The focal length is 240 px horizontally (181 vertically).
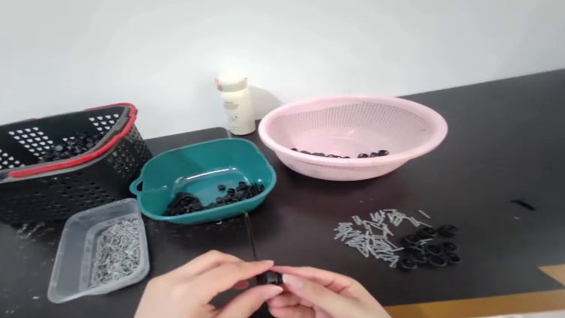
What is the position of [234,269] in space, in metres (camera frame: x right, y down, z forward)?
(-0.036, 0.110, 0.168)

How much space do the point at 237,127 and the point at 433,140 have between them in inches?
15.08

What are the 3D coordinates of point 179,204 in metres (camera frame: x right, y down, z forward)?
(-0.176, 0.103, 0.377)

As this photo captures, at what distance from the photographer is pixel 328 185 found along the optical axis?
1.613 feet

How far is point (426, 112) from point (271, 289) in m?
0.445

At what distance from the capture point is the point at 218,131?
682mm

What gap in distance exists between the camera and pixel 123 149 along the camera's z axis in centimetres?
35.9

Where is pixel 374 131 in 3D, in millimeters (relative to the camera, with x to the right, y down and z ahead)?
(163, -67, 501)

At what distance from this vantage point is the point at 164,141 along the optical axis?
0.708 m

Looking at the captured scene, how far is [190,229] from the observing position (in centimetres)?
36.3

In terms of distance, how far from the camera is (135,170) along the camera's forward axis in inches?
15.34

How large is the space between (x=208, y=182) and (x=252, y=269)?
30.1cm

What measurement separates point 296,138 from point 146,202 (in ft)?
1.128

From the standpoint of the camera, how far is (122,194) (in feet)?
1.187

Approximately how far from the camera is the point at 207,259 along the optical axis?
169 millimetres

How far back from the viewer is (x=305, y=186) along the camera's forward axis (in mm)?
489
